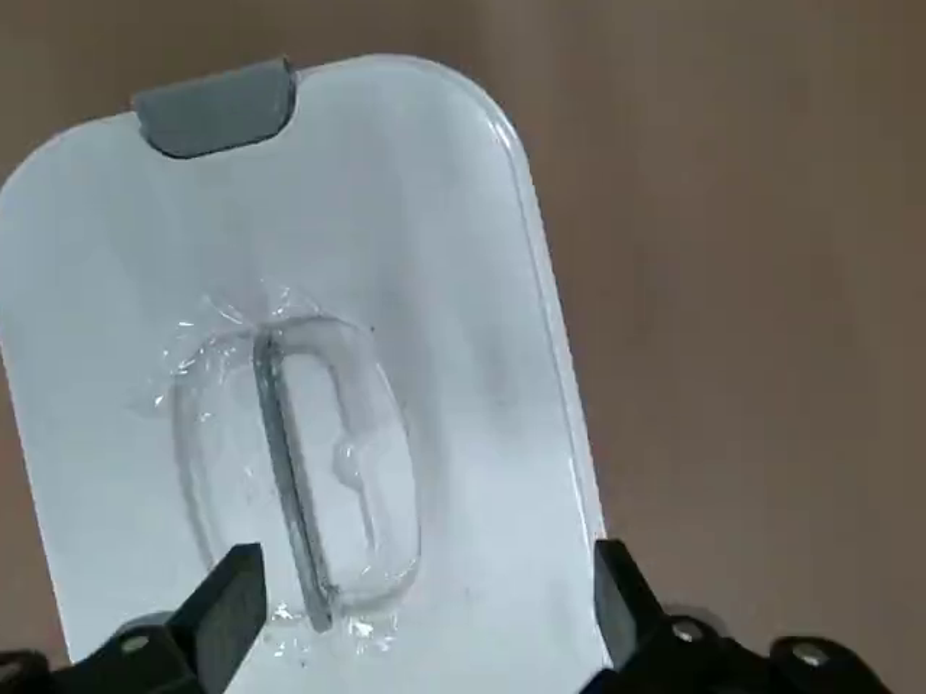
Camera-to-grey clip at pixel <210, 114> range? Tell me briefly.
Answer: Estimated at 21.9 centimeters.
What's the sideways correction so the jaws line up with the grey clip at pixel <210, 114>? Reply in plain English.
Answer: 9.2 centimeters to the left to line up with the grey clip at pixel <210, 114>.
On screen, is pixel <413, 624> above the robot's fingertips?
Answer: No.
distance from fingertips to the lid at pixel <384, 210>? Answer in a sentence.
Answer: Distance is 12.9 centimeters.
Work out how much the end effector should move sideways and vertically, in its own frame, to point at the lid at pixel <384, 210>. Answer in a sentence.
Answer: The alignment correction needed for the lid at pixel <384, 210> in gripper coordinates is 2.4 centimeters to the left and 10.1 centimeters up.
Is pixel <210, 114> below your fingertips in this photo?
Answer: No.
